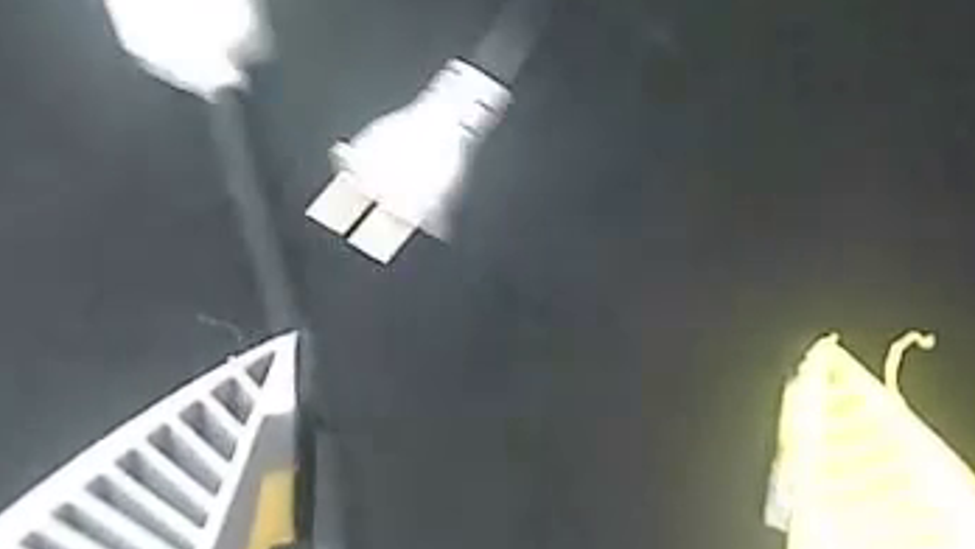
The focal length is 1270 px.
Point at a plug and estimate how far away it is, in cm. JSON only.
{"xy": [399, 175], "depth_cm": 29.8}
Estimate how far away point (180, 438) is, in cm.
10.5
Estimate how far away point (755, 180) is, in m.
0.279
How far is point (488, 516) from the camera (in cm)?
26.7
